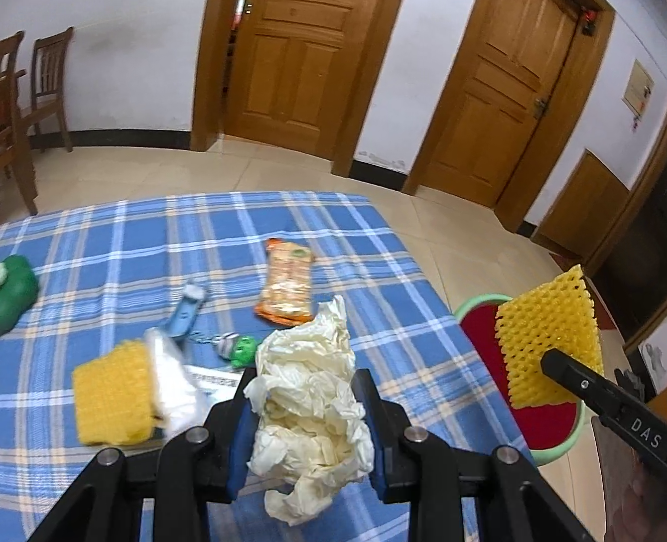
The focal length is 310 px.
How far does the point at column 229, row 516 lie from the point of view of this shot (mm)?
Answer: 138 millimetres
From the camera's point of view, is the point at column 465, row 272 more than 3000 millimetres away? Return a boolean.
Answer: False
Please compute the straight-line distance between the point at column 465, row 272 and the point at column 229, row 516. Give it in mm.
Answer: 1513 millimetres
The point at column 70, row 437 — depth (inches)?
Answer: 5.2 inches
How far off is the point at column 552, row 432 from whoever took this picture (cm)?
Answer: 31.5 centimetres
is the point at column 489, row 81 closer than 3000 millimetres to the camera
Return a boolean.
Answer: True
